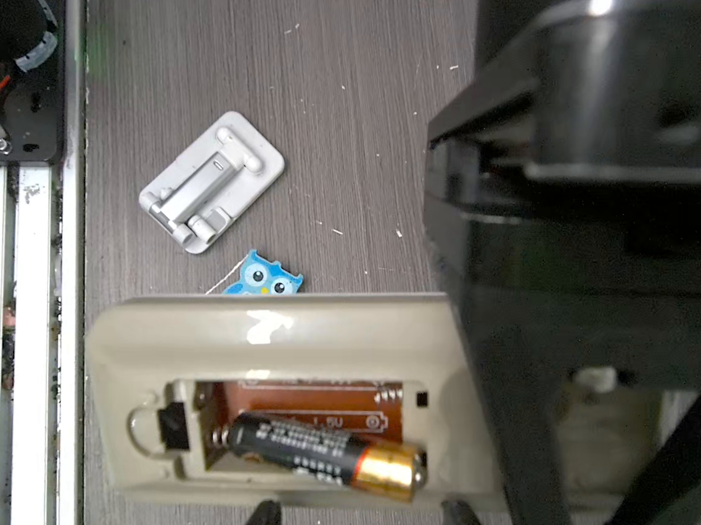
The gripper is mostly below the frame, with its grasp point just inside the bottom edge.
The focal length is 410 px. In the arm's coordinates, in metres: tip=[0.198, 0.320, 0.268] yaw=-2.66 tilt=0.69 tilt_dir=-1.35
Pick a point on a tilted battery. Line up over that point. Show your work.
Tilted battery: at (325, 448)
Spot straight below the gripper: (360, 521)
Error right in the image ≈ -0.010 m
Error up in the image ≈ 0.016 m
Image right, in the arm's axes = (cos(yaw), sin(yaw)) = (cos(-2.66), sin(-2.66)) = (-0.886, -0.463)
Image up, in the arm's axes = (-sin(yaw), cos(yaw)) = (0.463, -0.886)
Move = error right × image right + error up × image up = -0.010 × (-0.886, -0.463) + 0.016 × (0.463, -0.886) = (0.016, -0.010) m
New position = tip + move = (0.198, 0.320) + (0.016, -0.010) = (0.214, 0.310) m
Length of the move = √(0.016² + (-0.010)²) = 0.019 m
Lined up already (within 0.02 m)? 0.019 < 0.02, so yes
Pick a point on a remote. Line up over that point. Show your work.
Remote: at (288, 326)
Spot straight below the gripper: (360, 521)
Error right in the image ≈ -0.019 m
Error up in the image ≈ 0.040 m
Image right, in the arm's axes = (cos(yaw), sin(yaw)) = (cos(-2.66), sin(-2.66)) = (-0.886, -0.463)
Image up, in the arm's axes = (-sin(yaw), cos(yaw)) = (0.463, -0.886)
Move = error right × image right + error up × image up = -0.019 × (-0.886, -0.463) + 0.040 × (0.463, -0.886) = (0.035, -0.027) m
New position = tip + move = (0.198, 0.320) + (0.035, -0.027) = (0.233, 0.293) m
Length of the move = √(0.035² + (-0.027)²) = 0.044 m
Lined up already (within 0.02 m)? 0.044 ≥ 0.02, so no
